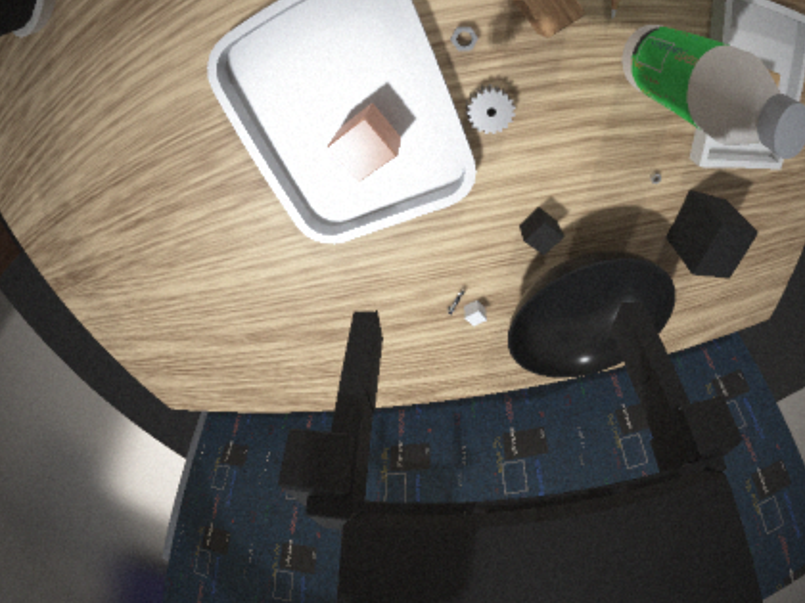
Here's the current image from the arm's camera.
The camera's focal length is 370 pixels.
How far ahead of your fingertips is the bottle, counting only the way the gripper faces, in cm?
Around 6.8 centimetres
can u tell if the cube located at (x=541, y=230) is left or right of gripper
Right
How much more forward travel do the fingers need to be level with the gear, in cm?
Around 16.0 centimetres
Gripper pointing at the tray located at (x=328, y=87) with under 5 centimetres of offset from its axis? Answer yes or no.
No
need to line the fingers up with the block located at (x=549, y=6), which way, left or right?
Right
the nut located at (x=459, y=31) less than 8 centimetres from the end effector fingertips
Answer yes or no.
No
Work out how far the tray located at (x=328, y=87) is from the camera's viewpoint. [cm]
Around 24.0 centimetres
